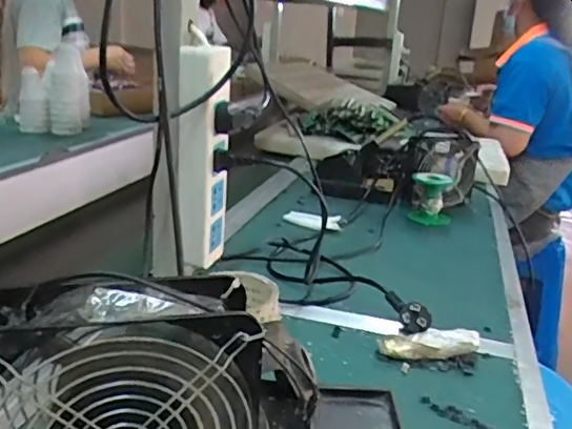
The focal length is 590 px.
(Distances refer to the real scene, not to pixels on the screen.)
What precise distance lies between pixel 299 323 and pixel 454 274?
30.3 centimetres

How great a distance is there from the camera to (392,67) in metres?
2.767

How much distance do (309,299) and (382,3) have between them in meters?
2.069

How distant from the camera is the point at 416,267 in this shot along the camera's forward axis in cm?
82.4

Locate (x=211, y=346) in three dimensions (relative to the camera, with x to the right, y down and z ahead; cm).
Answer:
(-4.0, 7.1, 32.0)

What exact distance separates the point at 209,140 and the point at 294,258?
0.789 ft

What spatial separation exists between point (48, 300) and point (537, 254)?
162.7 cm

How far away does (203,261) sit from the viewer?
2.067 ft

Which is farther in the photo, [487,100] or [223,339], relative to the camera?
[487,100]

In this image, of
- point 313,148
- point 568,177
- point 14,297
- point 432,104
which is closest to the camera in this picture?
point 14,297

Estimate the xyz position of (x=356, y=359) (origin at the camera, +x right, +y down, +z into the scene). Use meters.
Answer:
(0.066, 0.135, 0.554)

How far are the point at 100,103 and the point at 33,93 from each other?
0.903ft

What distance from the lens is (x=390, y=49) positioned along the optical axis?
8.836ft

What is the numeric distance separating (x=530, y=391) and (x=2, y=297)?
1.421ft

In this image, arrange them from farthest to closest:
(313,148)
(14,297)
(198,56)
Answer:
1. (313,148)
2. (198,56)
3. (14,297)

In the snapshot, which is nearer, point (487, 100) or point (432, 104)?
point (487, 100)

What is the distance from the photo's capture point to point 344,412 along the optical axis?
18.68 inches

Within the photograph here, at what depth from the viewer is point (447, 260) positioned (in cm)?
85.0

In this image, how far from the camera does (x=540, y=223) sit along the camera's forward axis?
166.3cm

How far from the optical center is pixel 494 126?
1.573 meters

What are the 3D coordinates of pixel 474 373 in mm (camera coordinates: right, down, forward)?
(173, 146, 542)

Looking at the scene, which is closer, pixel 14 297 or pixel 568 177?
pixel 14 297

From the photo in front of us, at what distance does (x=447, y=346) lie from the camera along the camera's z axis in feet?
1.827
